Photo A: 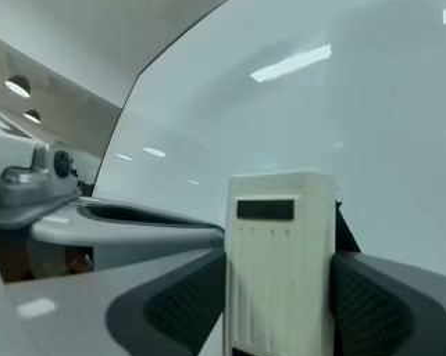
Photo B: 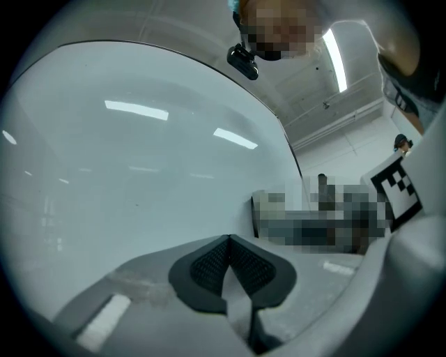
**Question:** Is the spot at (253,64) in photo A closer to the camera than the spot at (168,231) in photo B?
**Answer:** no

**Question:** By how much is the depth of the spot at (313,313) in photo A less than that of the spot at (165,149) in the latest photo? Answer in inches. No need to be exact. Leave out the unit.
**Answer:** 2

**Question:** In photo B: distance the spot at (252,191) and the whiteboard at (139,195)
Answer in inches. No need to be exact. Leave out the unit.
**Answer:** 7

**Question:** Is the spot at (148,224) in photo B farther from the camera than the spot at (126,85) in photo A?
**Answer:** no

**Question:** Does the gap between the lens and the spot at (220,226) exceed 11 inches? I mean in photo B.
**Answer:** no

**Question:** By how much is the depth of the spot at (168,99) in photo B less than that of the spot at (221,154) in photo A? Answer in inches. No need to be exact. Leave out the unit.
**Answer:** 5

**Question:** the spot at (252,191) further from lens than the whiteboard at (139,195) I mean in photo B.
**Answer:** yes

